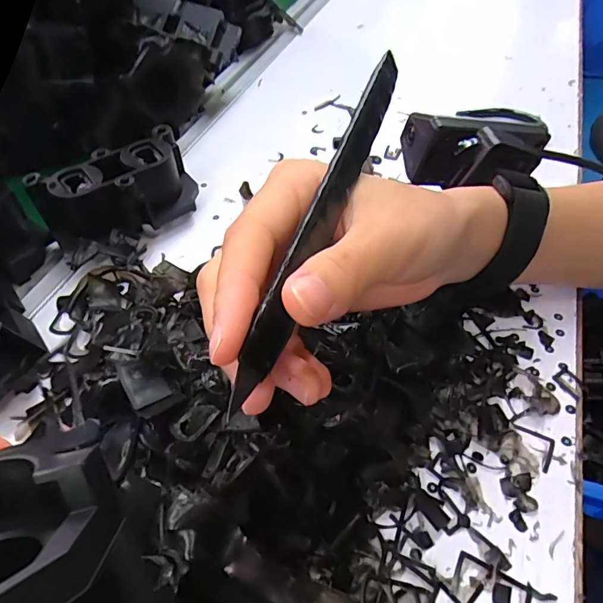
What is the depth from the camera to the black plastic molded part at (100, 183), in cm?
30.2
